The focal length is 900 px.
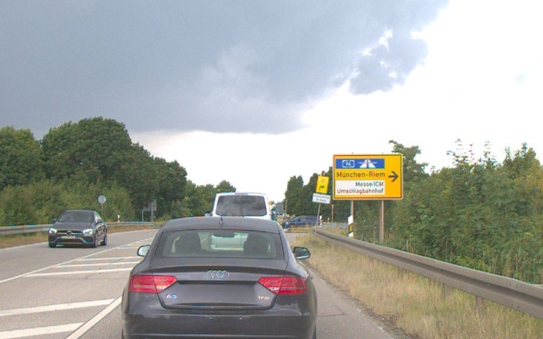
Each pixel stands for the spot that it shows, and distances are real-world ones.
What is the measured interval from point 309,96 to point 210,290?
23.9 m

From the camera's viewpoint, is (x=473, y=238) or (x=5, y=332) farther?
(x=473, y=238)

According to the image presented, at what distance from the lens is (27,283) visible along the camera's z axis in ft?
58.1

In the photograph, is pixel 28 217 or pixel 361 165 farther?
pixel 28 217

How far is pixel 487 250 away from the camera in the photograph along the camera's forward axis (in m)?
17.7

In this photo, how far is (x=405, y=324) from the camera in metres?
11.4

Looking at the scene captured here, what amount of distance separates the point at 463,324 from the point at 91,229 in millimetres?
26954

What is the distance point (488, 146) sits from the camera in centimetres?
2247

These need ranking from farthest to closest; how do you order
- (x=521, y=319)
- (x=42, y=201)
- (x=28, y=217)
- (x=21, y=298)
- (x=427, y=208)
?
1. (x=42, y=201)
2. (x=28, y=217)
3. (x=427, y=208)
4. (x=21, y=298)
5. (x=521, y=319)

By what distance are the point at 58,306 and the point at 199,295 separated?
6.62 meters

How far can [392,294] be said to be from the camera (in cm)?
1423

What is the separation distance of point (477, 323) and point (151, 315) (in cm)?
410

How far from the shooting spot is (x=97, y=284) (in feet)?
58.7

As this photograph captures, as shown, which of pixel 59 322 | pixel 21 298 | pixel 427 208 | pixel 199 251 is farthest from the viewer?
pixel 427 208

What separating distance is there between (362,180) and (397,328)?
2003 centimetres

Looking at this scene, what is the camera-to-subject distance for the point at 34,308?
13.3m

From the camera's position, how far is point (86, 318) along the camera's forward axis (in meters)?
12.2

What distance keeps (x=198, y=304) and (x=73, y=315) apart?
18.3ft

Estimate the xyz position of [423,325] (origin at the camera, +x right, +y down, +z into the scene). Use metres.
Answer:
(1.81, 1.78, 10.74)

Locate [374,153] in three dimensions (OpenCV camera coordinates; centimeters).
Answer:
(355, -53, 3125)

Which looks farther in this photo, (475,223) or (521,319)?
(475,223)

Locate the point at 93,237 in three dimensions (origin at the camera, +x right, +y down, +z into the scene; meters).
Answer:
(-7.04, 2.60, 35.37)

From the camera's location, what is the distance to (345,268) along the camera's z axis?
64.2 ft
